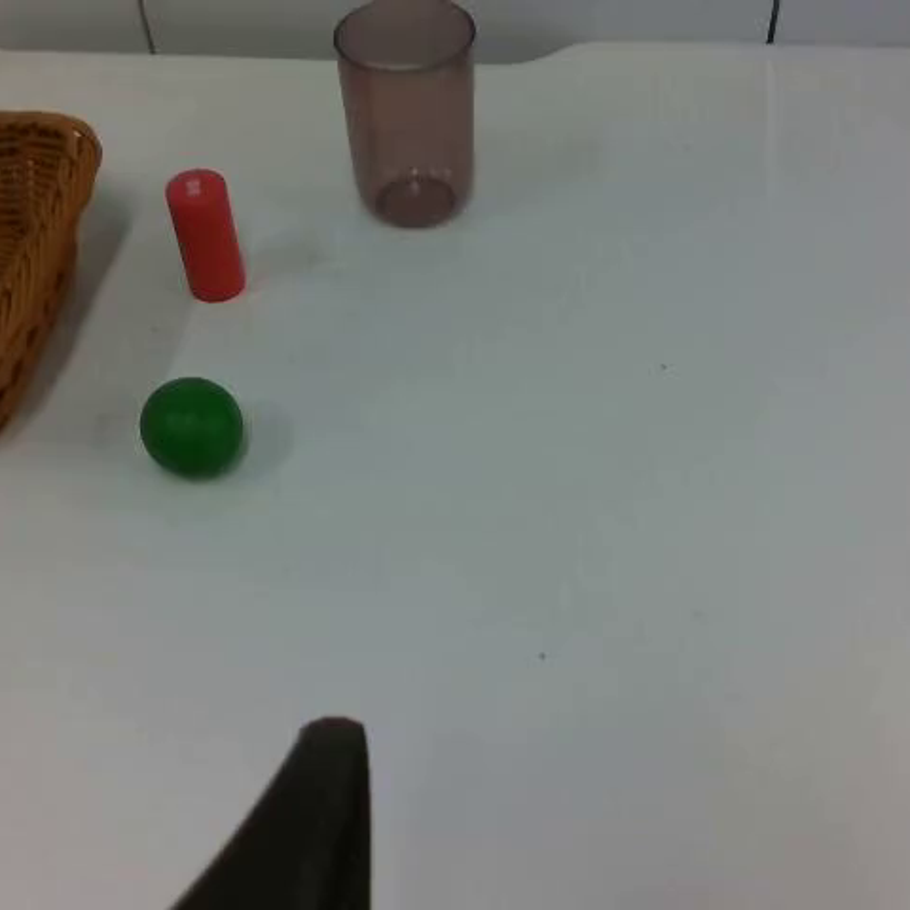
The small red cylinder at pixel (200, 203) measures 3 cm across.
